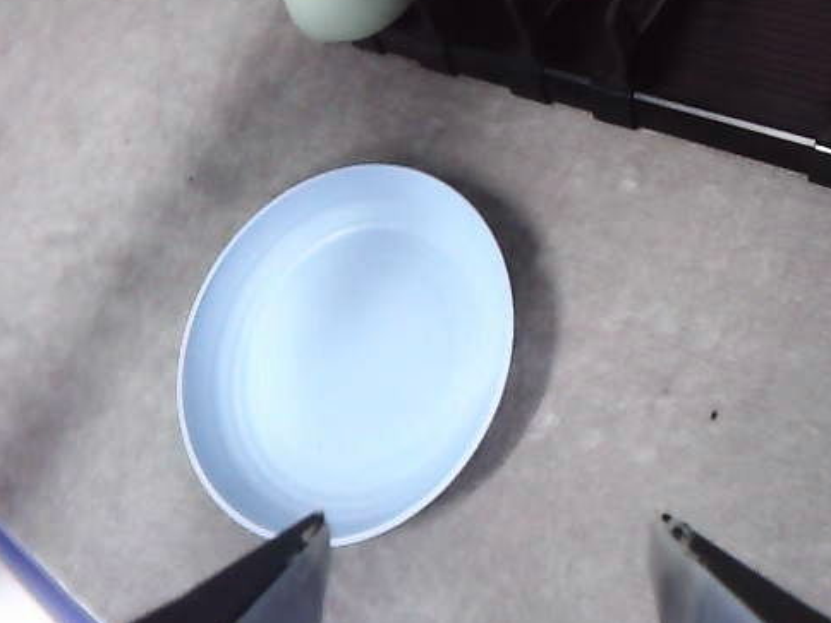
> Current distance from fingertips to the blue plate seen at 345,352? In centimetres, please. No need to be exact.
30 cm
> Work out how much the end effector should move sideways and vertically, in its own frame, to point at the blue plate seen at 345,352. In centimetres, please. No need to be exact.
left: 8 cm; down: 6 cm
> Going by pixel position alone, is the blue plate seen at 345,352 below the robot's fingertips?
no
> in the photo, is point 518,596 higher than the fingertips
no
